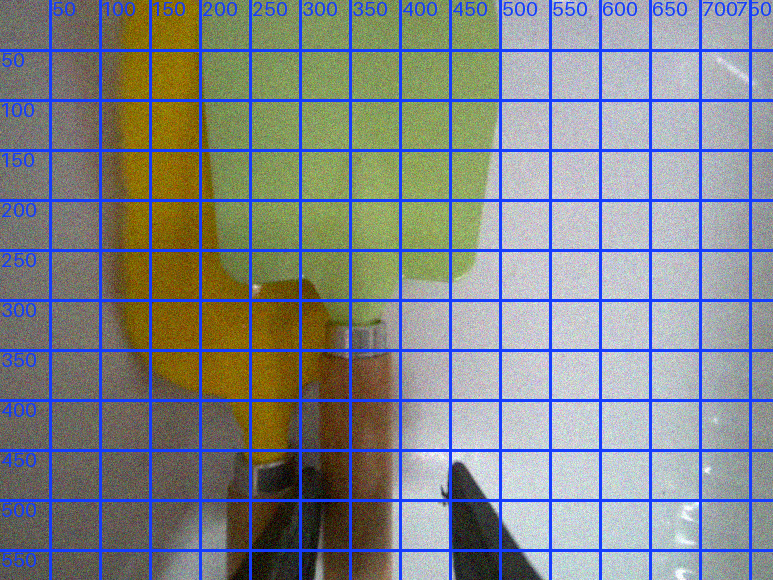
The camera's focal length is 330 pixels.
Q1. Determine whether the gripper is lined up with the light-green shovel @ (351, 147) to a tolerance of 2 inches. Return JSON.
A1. {"value": false}

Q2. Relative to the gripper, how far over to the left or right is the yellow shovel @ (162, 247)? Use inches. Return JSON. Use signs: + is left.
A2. {"left_in": 2.2}

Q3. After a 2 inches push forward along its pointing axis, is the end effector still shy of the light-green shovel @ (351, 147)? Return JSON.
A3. {"value": false}

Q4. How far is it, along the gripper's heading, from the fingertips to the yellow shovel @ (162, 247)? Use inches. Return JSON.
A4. {"value_in": 0.6}

